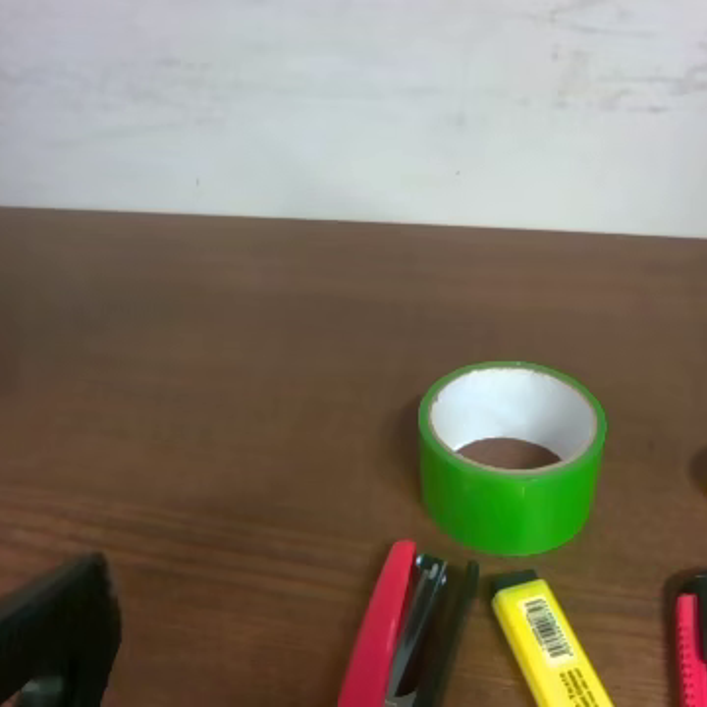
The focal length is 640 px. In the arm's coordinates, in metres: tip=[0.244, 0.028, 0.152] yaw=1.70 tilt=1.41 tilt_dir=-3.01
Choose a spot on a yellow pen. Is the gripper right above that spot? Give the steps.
Yellow pen: pixel (560, 676)
Going straight down, the gripper lands: below the image
Offset right in the image ≈ 0.046 m
Offset up in the image ≈ 0.068 m
Image right, in the arm's axes = (cos(yaw), sin(yaw)) = (cos(1.70), sin(1.70)) = (-0.129, 0.992)
Image up, in the arm's axes = (-sin(yaw), cos(yaw)) = (-0.992, -0.129)
Move = offset right * image right + offset up * image up = 0.046 * (-0.129, 0.992) + 0.068 * (-0.992, -0.129) = (-0.073, 0.037) m
Target = tip + move = (0.244, 0.028) + (-0.073, 0.037) = (0.171, 0.065) m
Length of the move = sqrt((-0.073)^2 + 0.037^2) = 0.082 m
Lined up (within 0.02 m)? 0.082 >= 0.02, so no
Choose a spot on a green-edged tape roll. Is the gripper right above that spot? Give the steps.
Green-edged tape roll: pixel (513, 511)
Going straight down, the gripper lands: below the image
Offset right in the image ≈ 0.035 m
Offset up in the image ≈ 0.135 m
Image right, in the arm's axes = (cos(yaw), sin(yaw)) = (cos(1.70), sin(1.70)) = (-0.129, 0.992)
Image up, in the arm's axes = (-sin(yaw), cos(yaw)) = (-0.992, -0.129)
Move = offset right * image right + offset up * image up = 0.035 * (-0.129, 0.992) + 0.135 * (-0.992, -0.129) = (-0.138, 0.017) m
Target = tip + move = (0.244, 0.028) + (-0.138, 0.017) = (0.106, 0.045) m
Length of the move = sqrt((-0.138)^2 + 0.017^2) = 0.139 m
Lined up (within 0.02 m)? 0.139 >= 0.02, so no
